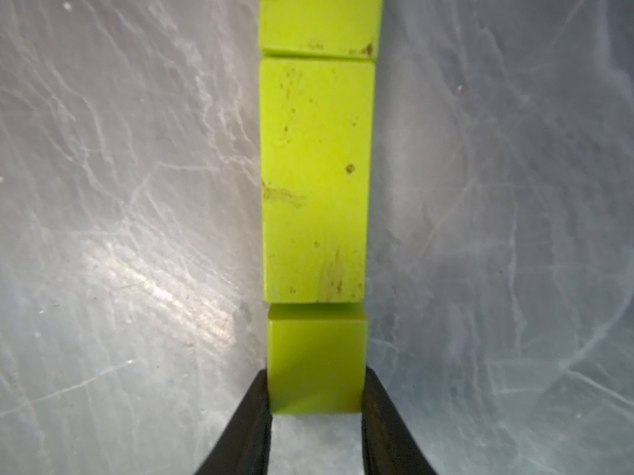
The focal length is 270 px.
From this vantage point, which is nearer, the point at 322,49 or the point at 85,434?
the point at 322,49

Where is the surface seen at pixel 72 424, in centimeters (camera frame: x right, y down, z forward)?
(-9.0, 6.4, 9.9)

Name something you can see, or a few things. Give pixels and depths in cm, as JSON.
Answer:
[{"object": "small green cube", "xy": [317, 362], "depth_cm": 8.1}]

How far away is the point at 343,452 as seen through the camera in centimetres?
10.7

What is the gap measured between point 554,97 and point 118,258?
0.150 meters

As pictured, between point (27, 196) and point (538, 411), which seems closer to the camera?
point (27, 196)

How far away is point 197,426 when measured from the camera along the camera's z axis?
102mm

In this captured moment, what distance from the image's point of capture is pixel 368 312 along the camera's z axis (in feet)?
0.313

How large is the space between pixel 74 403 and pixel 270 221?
0.100m

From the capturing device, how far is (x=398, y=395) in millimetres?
103

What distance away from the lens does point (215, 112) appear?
0.081 metres

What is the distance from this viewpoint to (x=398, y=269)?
0.093 metres

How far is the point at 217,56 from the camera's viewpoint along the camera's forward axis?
3.07 inches

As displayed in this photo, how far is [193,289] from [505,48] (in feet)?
0.404

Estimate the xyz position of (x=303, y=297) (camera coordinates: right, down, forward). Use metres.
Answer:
(-0.004, 0.016, 0.078)

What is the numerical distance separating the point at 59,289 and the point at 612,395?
8.23 inches

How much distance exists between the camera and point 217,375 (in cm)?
9.8
